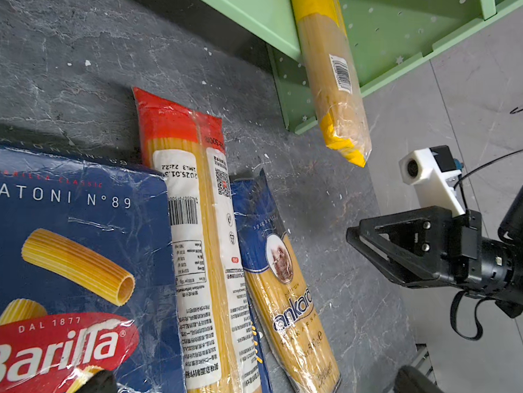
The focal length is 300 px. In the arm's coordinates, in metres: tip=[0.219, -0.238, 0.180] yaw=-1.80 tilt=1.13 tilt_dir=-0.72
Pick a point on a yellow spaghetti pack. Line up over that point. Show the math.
Yellow spaghetti pack: at (280, 292)
Going straight down, the gripper lands at: (78, 384)
Error right in the image ≈ 0.179 m
Error up in the image ≈ 0.083 m
Image right, in the arm's axes = (cos(yaw), sin(yaw)) = (cos(-1.80), sin(-1.80)) = (-0.227, -0.974)
Image up, in the arm's axes = (-sin(yaw), cos(yaw)) = (0.974, -0.227)
Move = error right · image right + error up · image up = 0.179 · (-0.227, -0.974) + 0.083 · (0.974, -0.227) = (0.040, -0.193) m
Goal = tip + move = (0.219, -0.238) + (0.040, -0.193) = (0.259, -0.431) m
Distance to move = √(0.040² + (-0.193)²) = 0.197 m
Lined up before the move (within 0.02 m)? 0.197 ≥ 0.02, so no
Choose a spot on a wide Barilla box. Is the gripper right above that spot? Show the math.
Wide Barilla box: at (5, 288)
Going straight down, the gripper lands at: (78, 384)
Error right in the image ≈ -0.061 m
Error up in the image ≈ 0.039 m
Image right, in the arm's axes = (cos(yaw), sin(yaw)) = (cos(-1.80), sin(-1.80)) = (-0.227, -0.974)
Image up, in the arm's axes = (-sin(yaw), cos(yaw)) = (0.974, -0.227)
Move = error right · image right + error up · image up = -0.061 · (-0.227, -0.974) + 0.039 · (0.974, -0.227) = (0.052, 0.051) m
Goal = tip + move = (0.219, -0.238) + (0.052, 0.051) = (0.271, -0.187) m
Distance to move = √(0.052² + 0.051²) = 0.073 m
Lined up (within 0.02 m)? 0.073 ≥ 0.02, so no
